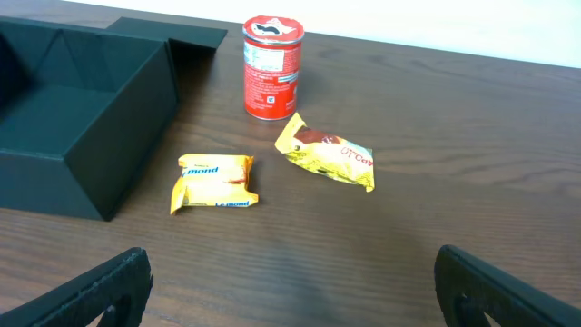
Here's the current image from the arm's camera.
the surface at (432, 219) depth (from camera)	281 mm.
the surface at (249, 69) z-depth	332 mm.
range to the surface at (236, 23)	577 mm.
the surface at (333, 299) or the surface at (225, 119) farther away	The surface at (225, 119).
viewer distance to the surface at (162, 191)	278 mm.
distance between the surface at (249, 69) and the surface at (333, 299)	248 mm.
